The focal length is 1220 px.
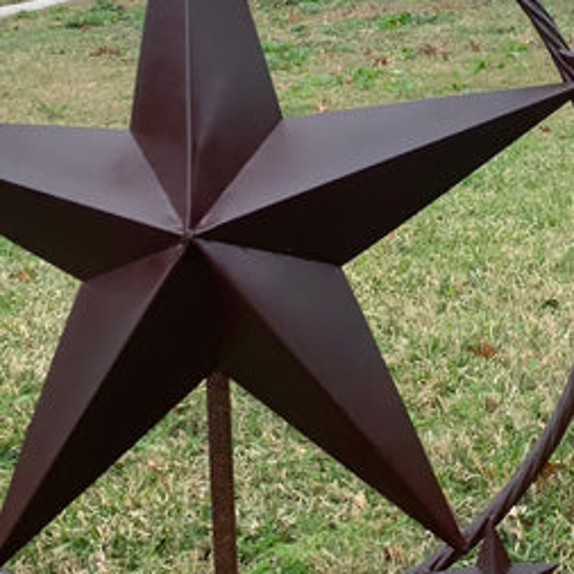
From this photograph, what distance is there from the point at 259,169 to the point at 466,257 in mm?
2452

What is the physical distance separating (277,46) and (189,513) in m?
7.79

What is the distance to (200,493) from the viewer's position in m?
2.87

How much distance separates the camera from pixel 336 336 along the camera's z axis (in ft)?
6.12

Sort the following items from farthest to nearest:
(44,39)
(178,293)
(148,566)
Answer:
(44,39)
(148,566)
(178,293)

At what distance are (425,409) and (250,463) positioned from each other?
1.53ft

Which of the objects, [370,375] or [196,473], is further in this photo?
[196,473]

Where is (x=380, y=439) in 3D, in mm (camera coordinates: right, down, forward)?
(140, 225, 1845)

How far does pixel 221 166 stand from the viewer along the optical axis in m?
1.87

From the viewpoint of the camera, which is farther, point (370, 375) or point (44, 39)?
point (44, 39)

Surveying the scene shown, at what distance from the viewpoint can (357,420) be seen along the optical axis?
1.84m

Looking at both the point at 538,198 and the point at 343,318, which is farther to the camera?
the point at 538,198

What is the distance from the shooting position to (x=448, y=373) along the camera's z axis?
3.31 meters

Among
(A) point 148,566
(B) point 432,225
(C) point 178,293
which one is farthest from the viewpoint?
(B) point 432,225

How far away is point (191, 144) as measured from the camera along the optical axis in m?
1.84

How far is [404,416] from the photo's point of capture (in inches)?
74.5

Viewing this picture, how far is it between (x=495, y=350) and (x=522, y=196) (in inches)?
64.1

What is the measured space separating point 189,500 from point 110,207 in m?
1.15

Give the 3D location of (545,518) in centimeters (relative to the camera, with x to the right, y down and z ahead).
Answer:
(55, 49, 262)

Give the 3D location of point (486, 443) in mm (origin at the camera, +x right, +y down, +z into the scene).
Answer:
(478, 373, 2929)

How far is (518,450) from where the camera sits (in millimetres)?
2887

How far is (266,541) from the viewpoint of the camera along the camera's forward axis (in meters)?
2.68

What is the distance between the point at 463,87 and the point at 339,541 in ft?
17.0
